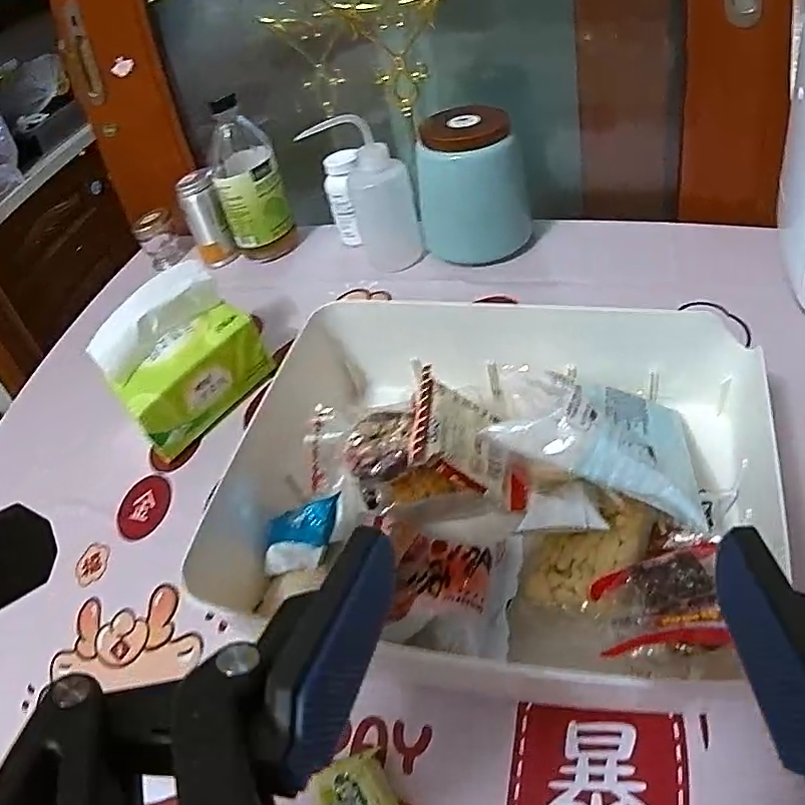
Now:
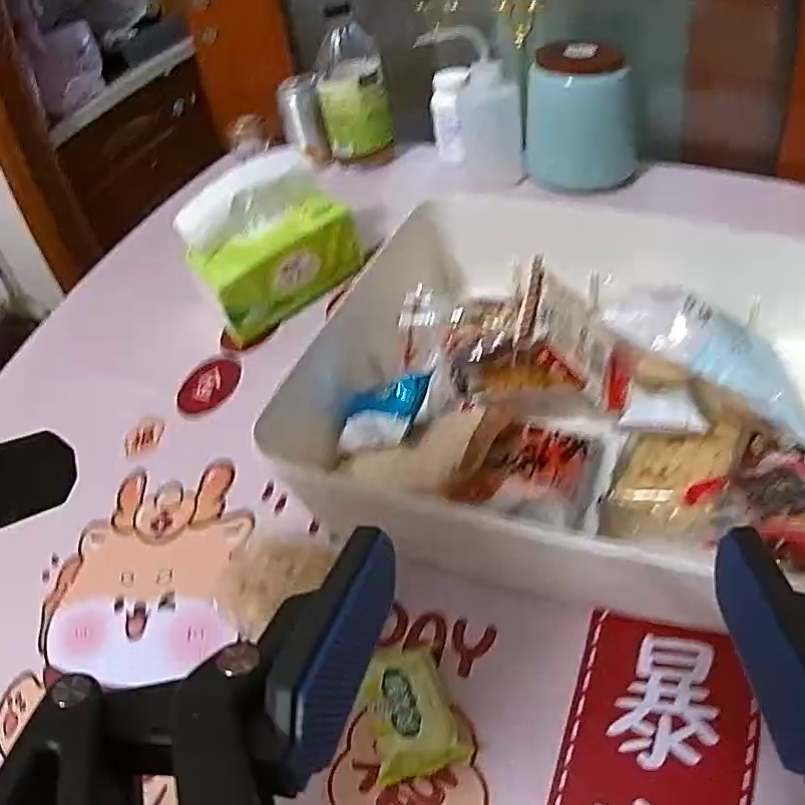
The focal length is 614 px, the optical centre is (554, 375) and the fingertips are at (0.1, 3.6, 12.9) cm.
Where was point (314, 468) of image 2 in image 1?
[241, 610]
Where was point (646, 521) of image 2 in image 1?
[556, 619]
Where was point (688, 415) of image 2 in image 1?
[586, 512]
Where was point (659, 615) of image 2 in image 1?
[580, 702]
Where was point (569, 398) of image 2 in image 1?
[474, 501]
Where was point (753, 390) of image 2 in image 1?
[643, 487]
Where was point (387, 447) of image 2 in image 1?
[308, 569]
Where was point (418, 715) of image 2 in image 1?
out of view
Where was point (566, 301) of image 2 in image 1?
[459, 407]
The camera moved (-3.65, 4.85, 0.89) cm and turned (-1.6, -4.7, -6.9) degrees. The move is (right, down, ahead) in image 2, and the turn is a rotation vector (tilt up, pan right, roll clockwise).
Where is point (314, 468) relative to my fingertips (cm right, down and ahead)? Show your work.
In image 1: (241, 610)
Lens distortion: too large to triangulate
Estimated depth ≈ 33.7 cm
Right of the camera ≈ -14.0 cm
Down from the camera ≈ 5.4 cm
Offset = (right, down, depth) − fingertips = (-14.0, 5.4, 33.7) − (0.1, 3.6, 12.9) = (-14.1, 1.8, 20.8) cm
Would closing now pinch that exact spot? no
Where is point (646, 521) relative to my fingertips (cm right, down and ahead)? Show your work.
In image 1: (556, 619)
Lens distortion: too large to triangulate
Estimated depth ≈ 32.3 cm
Right of the camera ≈ 5.0 cm
Down from the camera ≈ 7.9 cm
Offset = (right, down, depth) − fingertips = (5.0, 7.9, 32.3) − (0.1, 3.6, 12.9) = (4.9, 4.3, 19.4) cm
Would closing now pinch that exact spot? no
